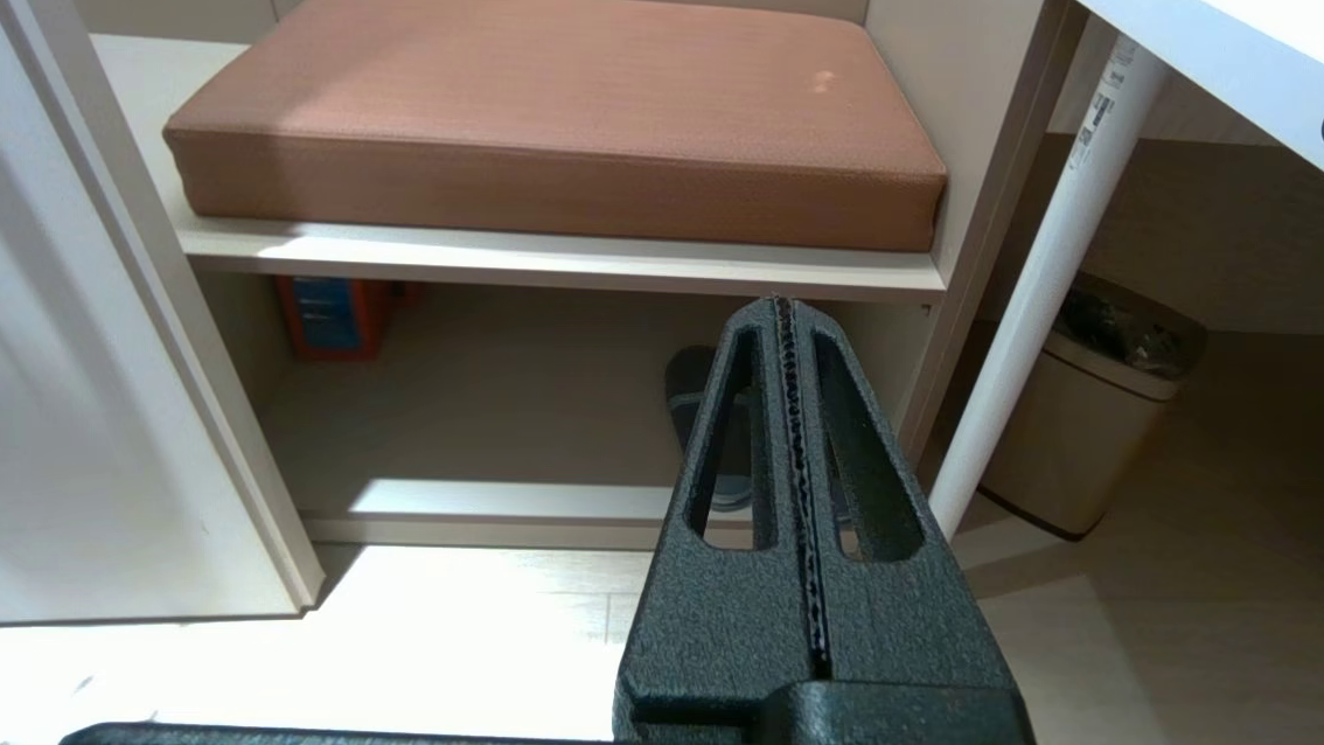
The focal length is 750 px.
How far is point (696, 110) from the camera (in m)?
0.706
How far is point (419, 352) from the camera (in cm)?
105.8
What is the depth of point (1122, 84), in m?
0.478
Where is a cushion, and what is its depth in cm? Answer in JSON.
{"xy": [447, 106], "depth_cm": 66.6}
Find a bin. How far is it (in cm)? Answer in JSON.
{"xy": [1121, 352], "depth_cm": 82.2}
